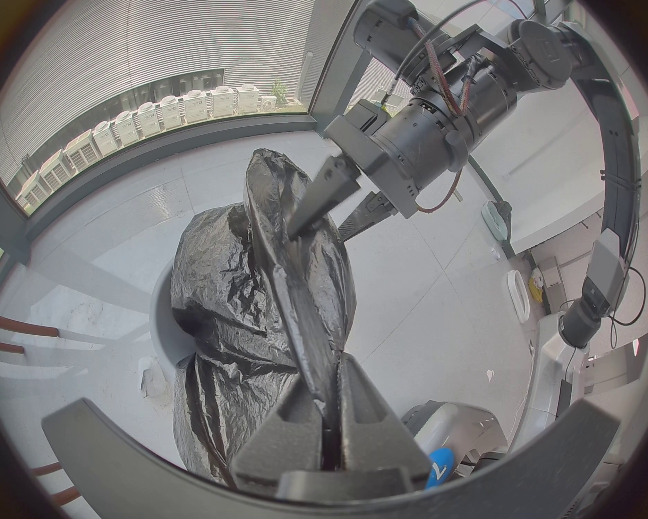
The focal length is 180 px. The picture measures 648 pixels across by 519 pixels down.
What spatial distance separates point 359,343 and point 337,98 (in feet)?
3.145

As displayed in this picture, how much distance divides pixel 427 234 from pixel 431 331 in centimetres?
46.2

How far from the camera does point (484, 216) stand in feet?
4.156

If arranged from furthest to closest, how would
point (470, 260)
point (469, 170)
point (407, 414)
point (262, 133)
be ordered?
point (469, 170) > point (470, 260) > point (262, 133) > point (407, 414)

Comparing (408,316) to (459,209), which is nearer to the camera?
(408,316)

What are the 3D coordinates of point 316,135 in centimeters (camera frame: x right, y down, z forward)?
(-3.8, -61.1, 78.8)

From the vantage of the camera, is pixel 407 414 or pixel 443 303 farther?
pixel 443 303

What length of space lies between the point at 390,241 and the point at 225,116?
2.770 ft

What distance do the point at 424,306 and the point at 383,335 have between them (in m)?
0.237

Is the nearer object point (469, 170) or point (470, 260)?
point (470, 260)

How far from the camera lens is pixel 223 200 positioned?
503mm

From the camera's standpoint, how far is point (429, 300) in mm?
657

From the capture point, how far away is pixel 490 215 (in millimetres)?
1210

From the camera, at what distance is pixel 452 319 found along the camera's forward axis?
672 millimetres

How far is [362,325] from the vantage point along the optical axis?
0.520m

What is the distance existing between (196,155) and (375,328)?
0.861 m

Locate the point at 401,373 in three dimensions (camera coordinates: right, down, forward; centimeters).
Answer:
(25.1, 37.2, 49.8)

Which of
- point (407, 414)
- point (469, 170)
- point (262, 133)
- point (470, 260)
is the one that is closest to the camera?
point (407, 414)

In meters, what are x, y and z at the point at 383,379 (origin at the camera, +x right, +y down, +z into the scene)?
(0.182, 0.368, 0.473)

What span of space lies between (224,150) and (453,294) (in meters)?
1.150

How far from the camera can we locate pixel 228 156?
0.564 meters

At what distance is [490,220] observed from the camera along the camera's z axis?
121.6 cm

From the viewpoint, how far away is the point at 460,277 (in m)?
0.797
